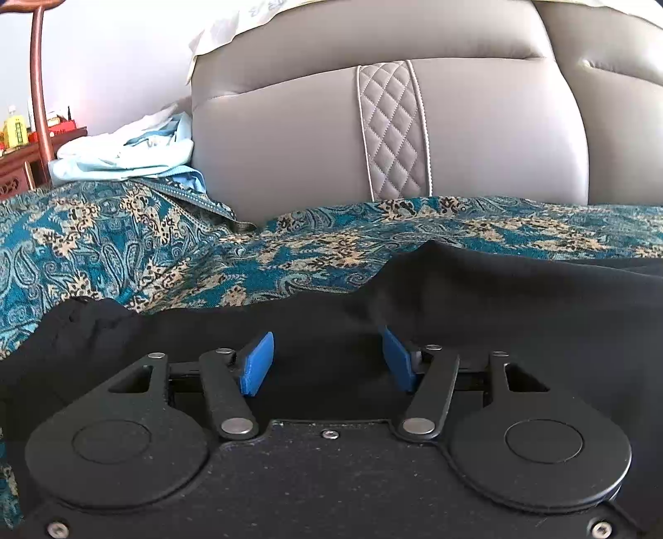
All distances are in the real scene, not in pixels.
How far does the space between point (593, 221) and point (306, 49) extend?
0.486m

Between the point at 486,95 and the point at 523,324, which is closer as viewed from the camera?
the point at 523,324

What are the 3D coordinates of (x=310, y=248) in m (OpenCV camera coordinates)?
(-0.021, -0.014, 0.325)

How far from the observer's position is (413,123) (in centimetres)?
38.2

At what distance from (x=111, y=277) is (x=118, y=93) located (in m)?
0.932

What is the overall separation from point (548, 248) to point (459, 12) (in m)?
0.421

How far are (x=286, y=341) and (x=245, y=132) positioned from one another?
1.328 ft

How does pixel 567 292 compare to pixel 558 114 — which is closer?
pixel 567 292

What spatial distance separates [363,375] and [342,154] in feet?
1.137

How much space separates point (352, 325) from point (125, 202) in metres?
0.385

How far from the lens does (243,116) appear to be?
0.459 metres

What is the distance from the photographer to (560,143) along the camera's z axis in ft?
1.143

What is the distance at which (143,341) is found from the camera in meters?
0.184

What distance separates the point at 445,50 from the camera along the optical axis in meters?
0.385

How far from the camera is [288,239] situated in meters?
0.379

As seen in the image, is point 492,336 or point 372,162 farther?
point 372,162

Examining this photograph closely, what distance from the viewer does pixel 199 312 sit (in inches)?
8.12

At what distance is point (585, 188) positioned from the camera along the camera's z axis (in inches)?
14.35

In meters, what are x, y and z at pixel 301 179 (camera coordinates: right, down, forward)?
(-0.042, -0.119, 0.442)

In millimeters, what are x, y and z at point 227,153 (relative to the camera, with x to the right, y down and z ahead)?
(-170, -178, 472)

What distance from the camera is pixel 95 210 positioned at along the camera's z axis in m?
0.324
